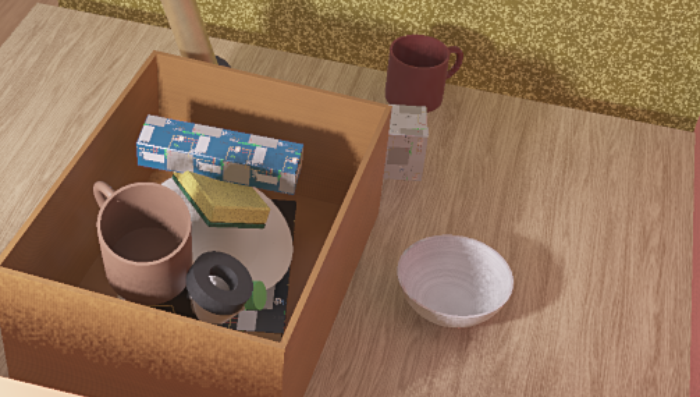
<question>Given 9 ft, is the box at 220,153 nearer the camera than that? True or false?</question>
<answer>true</answer>
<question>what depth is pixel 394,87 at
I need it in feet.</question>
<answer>5.4 ft</answer>
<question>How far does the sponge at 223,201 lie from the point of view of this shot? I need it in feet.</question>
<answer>4.3 ft</answer>
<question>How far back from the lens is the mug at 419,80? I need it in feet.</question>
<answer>5.3 ft</answer>
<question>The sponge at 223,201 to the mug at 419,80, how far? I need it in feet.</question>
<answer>1.4 ft</answer>
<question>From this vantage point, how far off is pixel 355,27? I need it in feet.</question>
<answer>5.9 ft</answer>
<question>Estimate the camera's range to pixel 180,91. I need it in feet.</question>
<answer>4.8 ft</answer>
